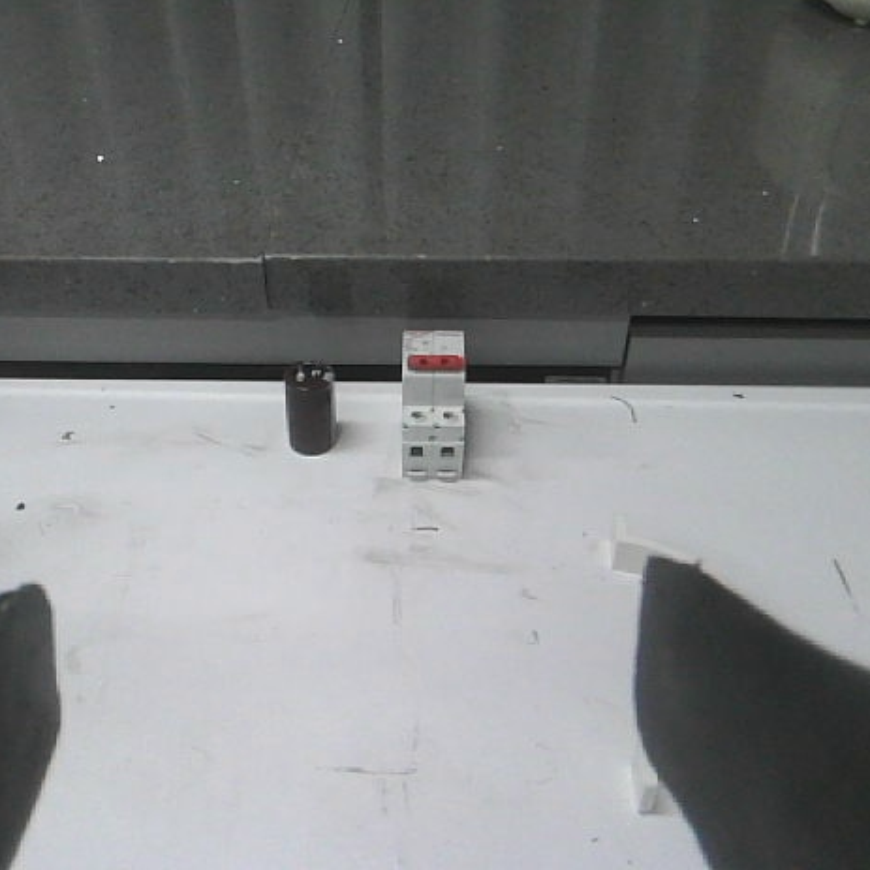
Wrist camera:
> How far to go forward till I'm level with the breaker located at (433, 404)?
398mm
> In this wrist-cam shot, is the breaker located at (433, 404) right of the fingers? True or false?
true
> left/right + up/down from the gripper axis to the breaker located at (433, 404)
50mm to the right / 119mm down
